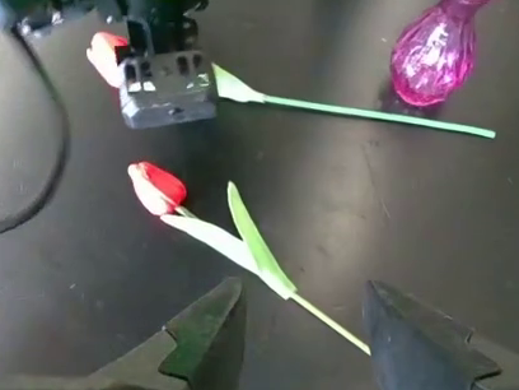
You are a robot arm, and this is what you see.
Asked which side of the purple-pink vase the green leaf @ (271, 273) is on, which answer would be the truth, right or left?
Answer: left
If a laser pointer's dot moved from the purple-pink vase to the green leaf on a screen displaying this picture, would it travel right or left?
Answer: left
